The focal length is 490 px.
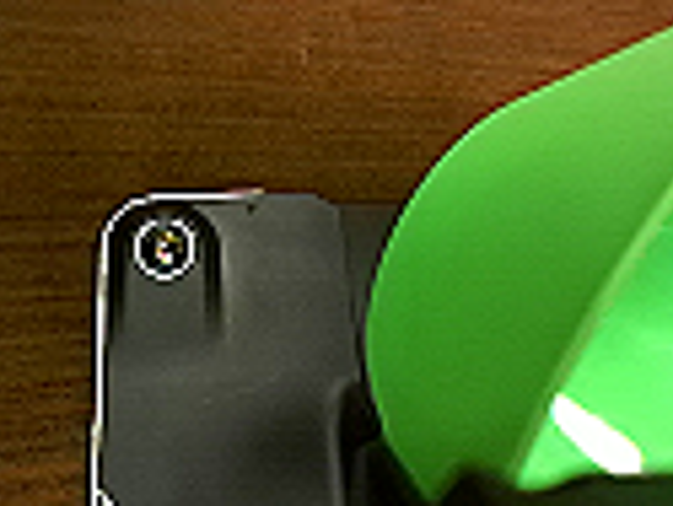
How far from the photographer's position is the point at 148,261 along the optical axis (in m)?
0.435

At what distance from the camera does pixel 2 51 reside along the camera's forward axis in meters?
0.674

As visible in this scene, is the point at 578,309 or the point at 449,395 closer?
the point at 578,309

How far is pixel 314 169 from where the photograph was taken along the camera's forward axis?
25.61 inches

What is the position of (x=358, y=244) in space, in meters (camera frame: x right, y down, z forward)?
(0.025, -0.009, 0.576)

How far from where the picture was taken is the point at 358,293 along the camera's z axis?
53.4cm

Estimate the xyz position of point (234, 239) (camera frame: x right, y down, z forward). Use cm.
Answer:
(-10.0, -1.3, 47.0)

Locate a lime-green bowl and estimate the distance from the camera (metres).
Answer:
[589, 298], 0.078 metres

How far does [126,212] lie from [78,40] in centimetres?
40.9

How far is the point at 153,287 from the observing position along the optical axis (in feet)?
1.417

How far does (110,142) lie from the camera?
1.915ft

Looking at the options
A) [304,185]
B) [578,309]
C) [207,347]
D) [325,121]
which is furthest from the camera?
[325,121]

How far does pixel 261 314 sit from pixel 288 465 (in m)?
0.133

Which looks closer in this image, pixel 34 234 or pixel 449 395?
pixel 449 395

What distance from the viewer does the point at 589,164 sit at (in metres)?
0.091

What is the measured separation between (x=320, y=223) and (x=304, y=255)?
4.3 centimetres

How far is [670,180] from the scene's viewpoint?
77mm

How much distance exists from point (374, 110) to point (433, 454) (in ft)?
2.508
